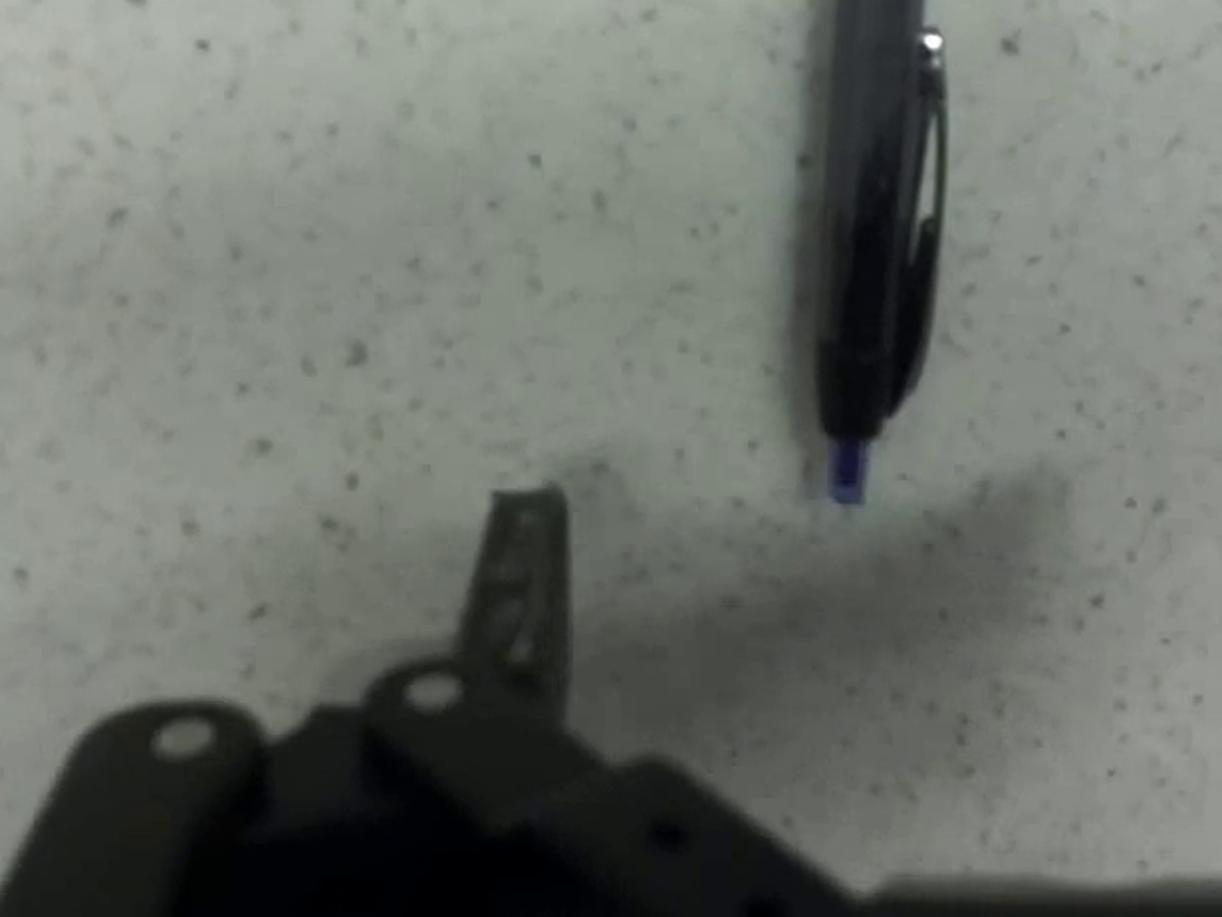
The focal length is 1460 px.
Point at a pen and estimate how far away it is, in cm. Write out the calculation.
Position in the image: (881, 153)
Endpoints: (825, 75), (942, 80)
Apparent size = √((942 - 825)² + (80 - 75)²) = 117 px
Physical size ≈ 1.5 cm
Depth = focal length · physical size / apparent size = 1460 · 1.5 / 117 = 18.7 cm
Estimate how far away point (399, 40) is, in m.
0.17
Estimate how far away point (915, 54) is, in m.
0.18
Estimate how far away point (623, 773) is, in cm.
10.0
